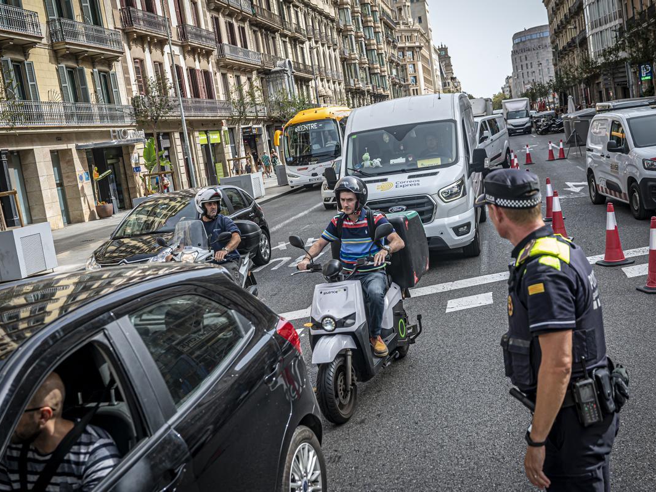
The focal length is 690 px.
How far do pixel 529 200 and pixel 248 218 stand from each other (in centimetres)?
1062

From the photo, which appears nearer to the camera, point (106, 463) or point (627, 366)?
point (106, 463)

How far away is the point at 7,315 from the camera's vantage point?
2.47 meters

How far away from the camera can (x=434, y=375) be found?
580 cm

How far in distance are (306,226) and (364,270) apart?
1214 centimetres

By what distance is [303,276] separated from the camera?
11496mm

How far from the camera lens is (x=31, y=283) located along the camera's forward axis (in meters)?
2.99

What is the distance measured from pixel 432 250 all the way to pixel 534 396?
8034 mm

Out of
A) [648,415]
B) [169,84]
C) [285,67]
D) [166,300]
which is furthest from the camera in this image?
[285,67]

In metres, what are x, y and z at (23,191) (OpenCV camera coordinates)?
(-13.34, -2.38, 30.24)

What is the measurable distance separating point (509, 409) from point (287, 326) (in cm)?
206

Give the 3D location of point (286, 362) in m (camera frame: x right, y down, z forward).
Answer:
(-0.21, 0.58, 3.45)

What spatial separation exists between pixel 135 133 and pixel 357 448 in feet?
115

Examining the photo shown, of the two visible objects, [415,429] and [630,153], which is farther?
[630,153]

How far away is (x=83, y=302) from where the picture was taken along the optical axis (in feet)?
8.07

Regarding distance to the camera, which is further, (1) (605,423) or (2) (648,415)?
(2) (648,415)

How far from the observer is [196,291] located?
3056 millimetres

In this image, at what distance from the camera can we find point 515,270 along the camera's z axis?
8.55 ft

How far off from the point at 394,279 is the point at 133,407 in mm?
3889

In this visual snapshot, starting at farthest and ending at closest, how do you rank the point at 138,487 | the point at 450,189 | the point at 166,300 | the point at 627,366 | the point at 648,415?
the point at 450,189, the point at 627,366, the point at 648,415, the point at 166,300, the point at 138,487

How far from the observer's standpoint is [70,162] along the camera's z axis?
106 feet

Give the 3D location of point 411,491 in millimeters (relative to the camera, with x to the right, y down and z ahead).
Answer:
(480, 1407, 3929)

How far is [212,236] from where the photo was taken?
851 centimetres
